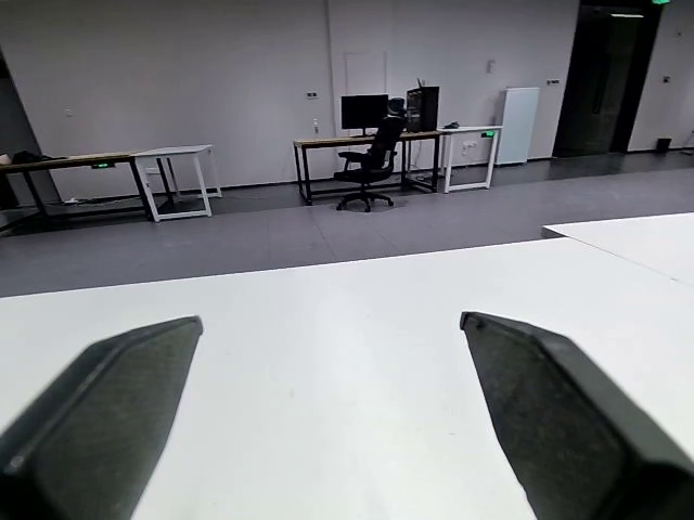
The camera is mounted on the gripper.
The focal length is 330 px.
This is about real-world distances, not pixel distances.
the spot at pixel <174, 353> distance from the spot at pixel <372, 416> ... 5.6 inches
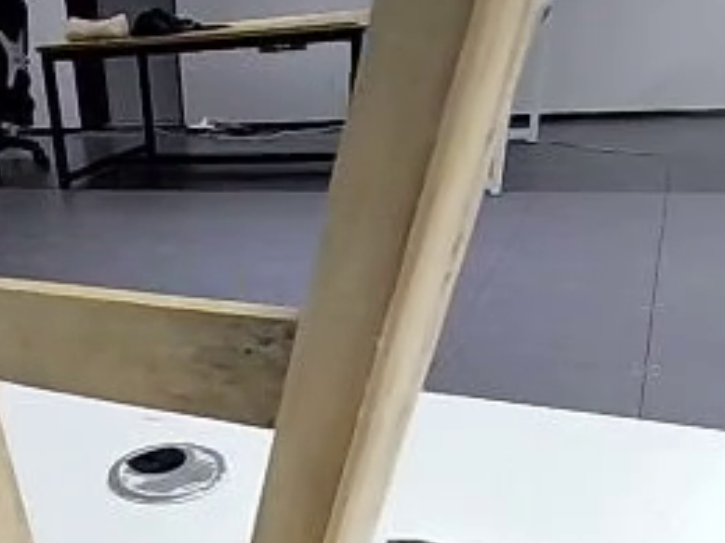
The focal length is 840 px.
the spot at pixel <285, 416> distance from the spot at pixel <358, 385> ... 0.7 inches
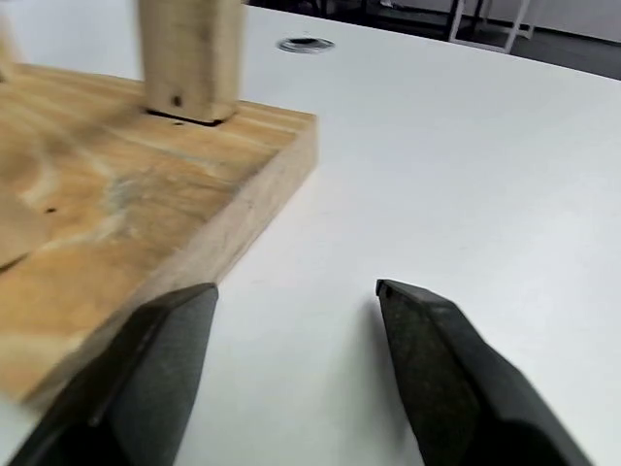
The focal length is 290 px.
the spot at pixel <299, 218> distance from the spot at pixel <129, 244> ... 2.8 inches
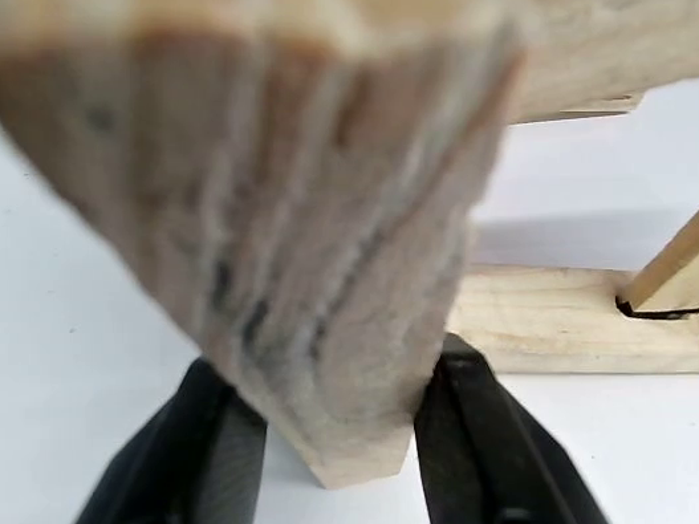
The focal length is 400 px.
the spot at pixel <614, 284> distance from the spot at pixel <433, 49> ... 6.8 inches
